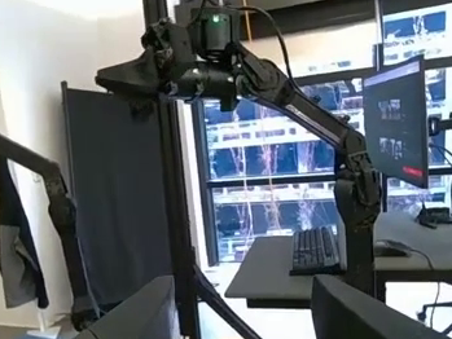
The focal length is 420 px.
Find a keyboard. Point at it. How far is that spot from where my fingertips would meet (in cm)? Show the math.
Where the fingertips would meet: at (249, 290), depth ≈ 10.9 cm
Keyboard: at (314, 241), depth ≈ 151.1 cm
Ahead = object depth − fingertip depth = 151.1 − 10.9 = 140.2 cm
Right of the fingertips ≈ 36.8 cm
Down from the fingertips ≈ 6.1 cm
Distance = √(ahead² + right² + down²) = √(140.2² + 36.8² + 6.1²) = 145.1 cm
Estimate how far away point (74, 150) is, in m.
3.416
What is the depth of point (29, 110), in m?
3.152
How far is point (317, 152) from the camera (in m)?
3.722
